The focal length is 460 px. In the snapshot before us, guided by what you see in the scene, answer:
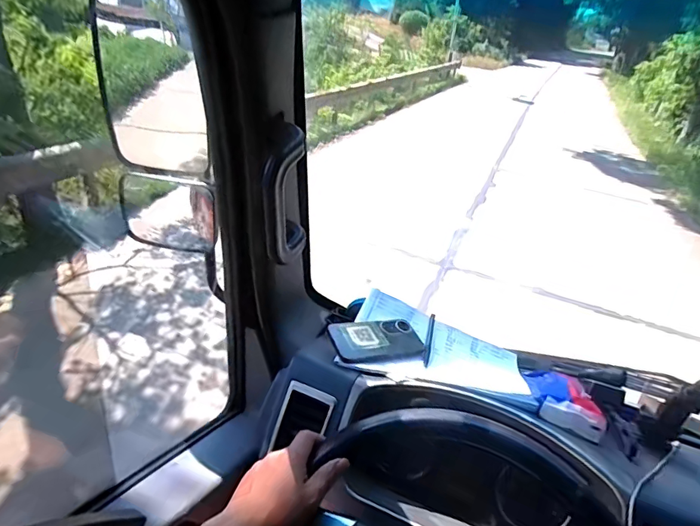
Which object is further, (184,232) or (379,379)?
(184,232)

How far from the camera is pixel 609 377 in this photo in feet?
2.436

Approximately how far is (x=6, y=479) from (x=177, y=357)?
3.220ft

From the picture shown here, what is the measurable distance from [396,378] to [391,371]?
1.4 cm

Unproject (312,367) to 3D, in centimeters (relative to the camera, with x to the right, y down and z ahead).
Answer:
(-5.6, 15.6, 68.2)

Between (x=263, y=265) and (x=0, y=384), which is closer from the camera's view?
(x=263, y=265)

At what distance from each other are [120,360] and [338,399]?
229.6 centimetres

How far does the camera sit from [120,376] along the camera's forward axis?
2.478 metres

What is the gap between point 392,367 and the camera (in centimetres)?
69.8

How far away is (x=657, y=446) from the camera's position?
64.9cm

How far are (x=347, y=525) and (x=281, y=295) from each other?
36.5 cm

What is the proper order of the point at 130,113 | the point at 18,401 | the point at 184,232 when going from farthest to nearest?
the point at 18,401
the point at 130,113
the point at 184,232

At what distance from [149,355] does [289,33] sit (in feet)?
8.220

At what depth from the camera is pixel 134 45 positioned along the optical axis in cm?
128.7

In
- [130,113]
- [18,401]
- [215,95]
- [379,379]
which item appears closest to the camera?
[215,95]

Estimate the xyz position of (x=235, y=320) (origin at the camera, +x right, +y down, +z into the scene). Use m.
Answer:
(-0.188, 0.094, 0.748)

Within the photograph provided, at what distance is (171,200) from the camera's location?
1.062 meters

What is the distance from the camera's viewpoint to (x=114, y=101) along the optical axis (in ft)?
4.343

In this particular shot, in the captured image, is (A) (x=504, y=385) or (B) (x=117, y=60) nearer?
(A) (x=504, y=385)

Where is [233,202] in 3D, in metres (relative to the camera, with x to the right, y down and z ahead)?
(-0.161, -0.083, 0.631)

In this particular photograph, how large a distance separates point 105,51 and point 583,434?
139.8 centimetres

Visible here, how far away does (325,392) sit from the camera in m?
0.664

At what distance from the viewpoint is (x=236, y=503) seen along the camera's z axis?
449 millimetres
